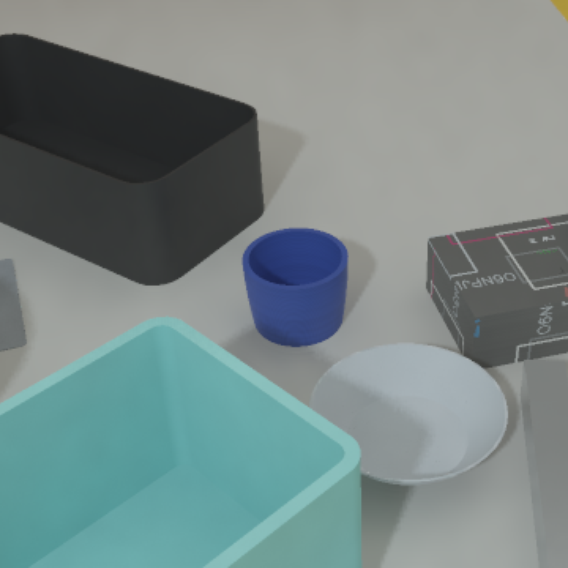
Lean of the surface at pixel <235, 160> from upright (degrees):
0 degrees
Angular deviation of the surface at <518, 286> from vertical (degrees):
90 degrees
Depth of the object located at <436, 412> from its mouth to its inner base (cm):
1.9 centimetres
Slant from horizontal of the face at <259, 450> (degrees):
90 degrees
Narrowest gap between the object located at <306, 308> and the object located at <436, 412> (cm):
3.9 centimetres
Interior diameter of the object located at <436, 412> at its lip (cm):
8.9 centimetres
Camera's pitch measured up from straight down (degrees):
53 degrees
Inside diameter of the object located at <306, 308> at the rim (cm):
4.9 centimetres
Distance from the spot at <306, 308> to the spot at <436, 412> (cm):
8.7 centimetres
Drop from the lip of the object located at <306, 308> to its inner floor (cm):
3.7 centimetres
